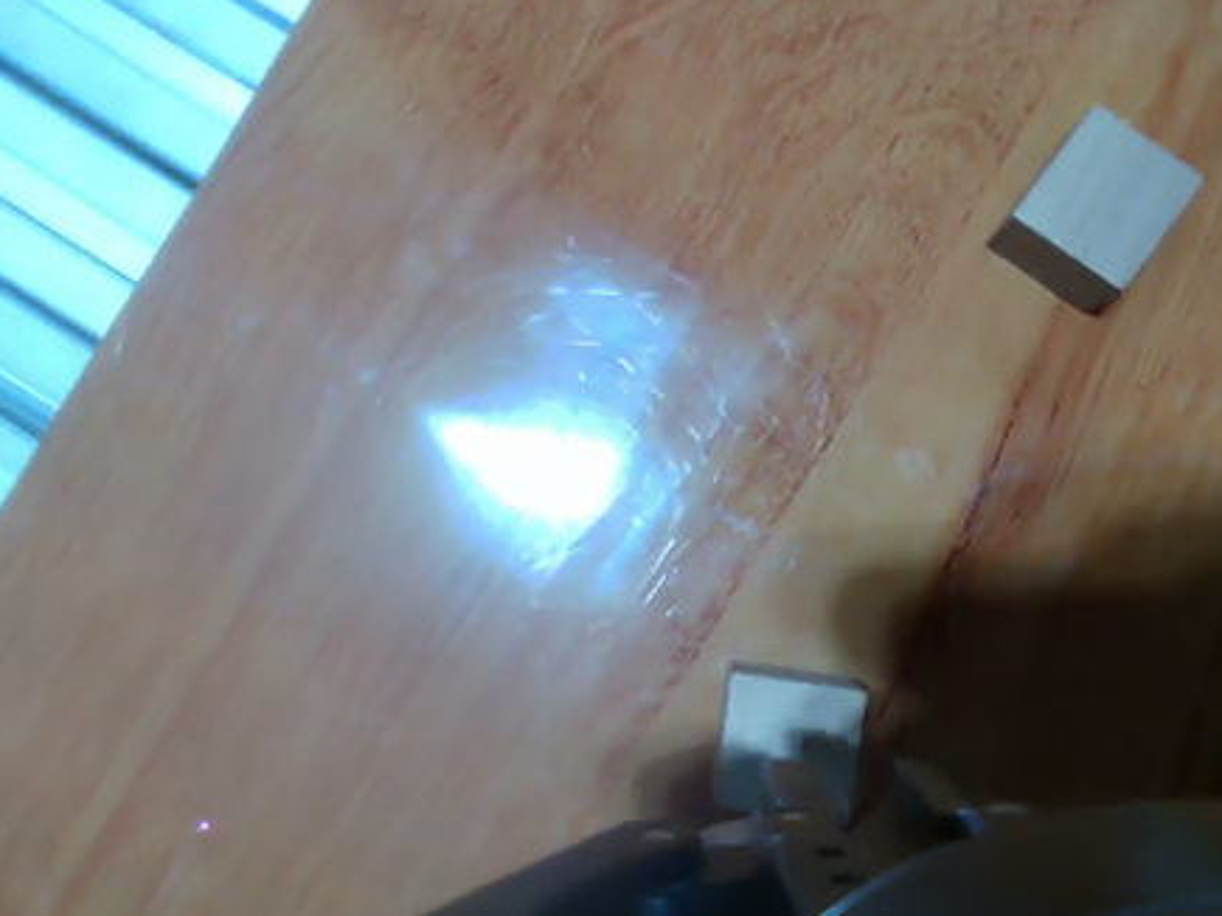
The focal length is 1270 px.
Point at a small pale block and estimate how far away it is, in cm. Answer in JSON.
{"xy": [1088, 226], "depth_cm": 27.7}
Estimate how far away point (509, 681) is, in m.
0.312
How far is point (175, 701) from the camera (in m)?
0.315
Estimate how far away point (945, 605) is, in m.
0.308
